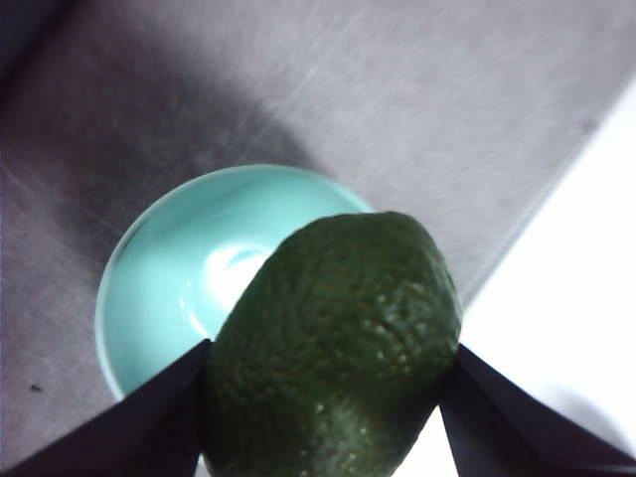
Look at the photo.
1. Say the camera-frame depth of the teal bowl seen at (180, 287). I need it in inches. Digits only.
8.1
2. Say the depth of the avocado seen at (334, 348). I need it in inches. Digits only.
3.3
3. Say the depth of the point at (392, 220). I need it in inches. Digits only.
3.9
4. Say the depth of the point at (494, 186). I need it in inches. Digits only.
10.1
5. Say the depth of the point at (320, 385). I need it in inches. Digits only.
3.3
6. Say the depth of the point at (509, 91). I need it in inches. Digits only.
9.9
